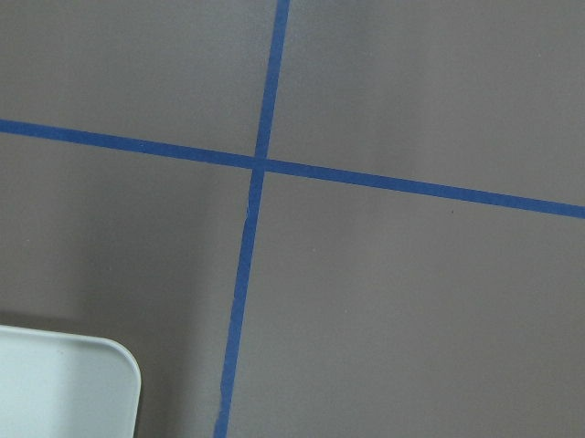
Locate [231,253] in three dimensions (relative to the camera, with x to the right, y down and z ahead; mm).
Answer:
(-48, 29, 335)

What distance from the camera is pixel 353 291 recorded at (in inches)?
13.47

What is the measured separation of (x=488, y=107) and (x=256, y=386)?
0.30 metres

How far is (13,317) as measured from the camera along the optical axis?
32.0 cm

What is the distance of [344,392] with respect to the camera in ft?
1.11

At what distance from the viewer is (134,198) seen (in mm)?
330

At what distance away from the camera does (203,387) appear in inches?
12.99

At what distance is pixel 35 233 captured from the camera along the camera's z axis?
32.3 centimetres

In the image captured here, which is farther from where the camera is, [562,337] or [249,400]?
[562,337]

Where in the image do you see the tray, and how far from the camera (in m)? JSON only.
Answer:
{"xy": [63, 383], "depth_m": 0.319}

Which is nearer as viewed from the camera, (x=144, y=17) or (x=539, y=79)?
(x=144, y=17)

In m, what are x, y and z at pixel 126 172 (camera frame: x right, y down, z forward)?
(-0.130, -0.035, 0.330)

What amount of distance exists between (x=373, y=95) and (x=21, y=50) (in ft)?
0.92

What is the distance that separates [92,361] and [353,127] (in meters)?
0.28

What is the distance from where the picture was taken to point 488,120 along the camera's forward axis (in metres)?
0.36

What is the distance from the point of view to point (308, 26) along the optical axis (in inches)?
13.60

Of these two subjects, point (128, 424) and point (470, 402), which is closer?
point (128, 424)

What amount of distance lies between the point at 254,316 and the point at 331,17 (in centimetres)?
25.2
